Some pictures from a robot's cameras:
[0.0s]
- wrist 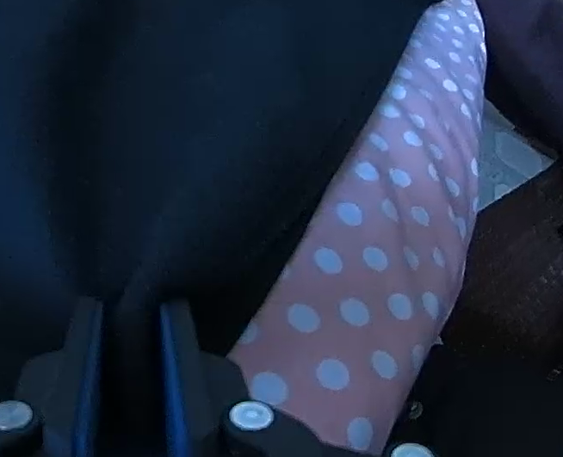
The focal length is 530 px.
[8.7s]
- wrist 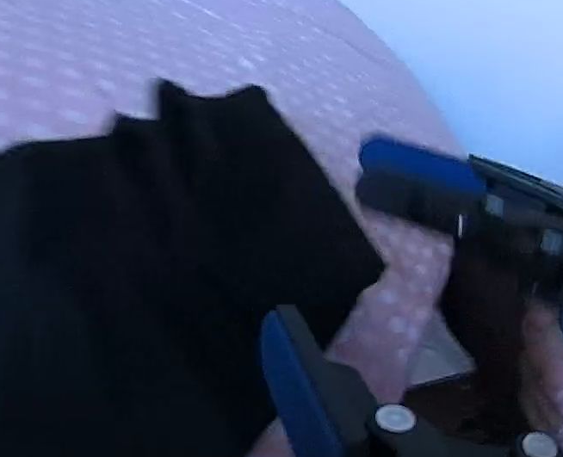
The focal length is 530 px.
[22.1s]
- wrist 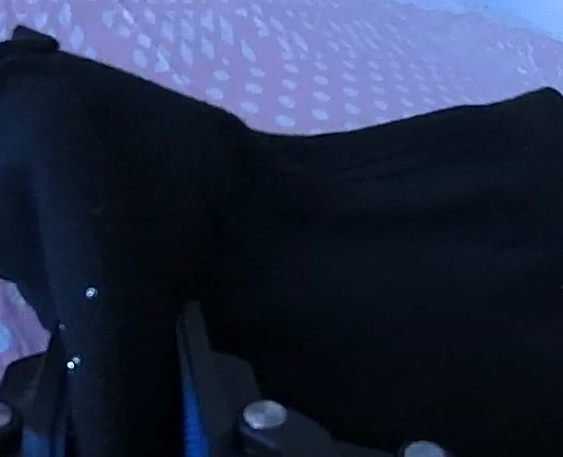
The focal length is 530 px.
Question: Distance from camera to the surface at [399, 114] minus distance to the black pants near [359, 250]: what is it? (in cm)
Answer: ~16.5cm

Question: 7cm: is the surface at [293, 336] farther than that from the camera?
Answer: Yep

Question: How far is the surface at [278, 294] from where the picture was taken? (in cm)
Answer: ~15.5cm

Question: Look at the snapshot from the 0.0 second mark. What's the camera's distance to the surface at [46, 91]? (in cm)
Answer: ~14.6cm

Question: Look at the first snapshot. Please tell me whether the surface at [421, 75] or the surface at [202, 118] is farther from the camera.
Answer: The surface at [421, 75]

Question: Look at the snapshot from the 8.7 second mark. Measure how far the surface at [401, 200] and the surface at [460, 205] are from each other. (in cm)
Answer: ~2.3cm

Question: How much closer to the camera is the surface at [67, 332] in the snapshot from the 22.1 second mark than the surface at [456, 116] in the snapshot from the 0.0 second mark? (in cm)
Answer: 17.4cm

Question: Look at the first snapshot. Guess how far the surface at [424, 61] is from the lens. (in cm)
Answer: ~28.8cm

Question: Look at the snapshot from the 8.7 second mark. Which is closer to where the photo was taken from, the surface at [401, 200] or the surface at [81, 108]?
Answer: The surface at [401, 200]

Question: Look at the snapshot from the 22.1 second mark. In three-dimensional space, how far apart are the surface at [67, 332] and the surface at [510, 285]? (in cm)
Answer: ~16.1cm

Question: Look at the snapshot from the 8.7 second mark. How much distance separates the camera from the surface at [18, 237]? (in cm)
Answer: ~18.0cm

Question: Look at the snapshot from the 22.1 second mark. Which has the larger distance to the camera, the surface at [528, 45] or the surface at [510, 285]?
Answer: The surface at [528, 45]

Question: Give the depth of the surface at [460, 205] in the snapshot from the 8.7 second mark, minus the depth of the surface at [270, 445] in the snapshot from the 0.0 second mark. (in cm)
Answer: 11.6cm

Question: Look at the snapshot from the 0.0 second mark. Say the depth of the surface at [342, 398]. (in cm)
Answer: ~13.8cm

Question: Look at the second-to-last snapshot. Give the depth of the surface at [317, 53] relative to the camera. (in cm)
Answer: ~53.2cm

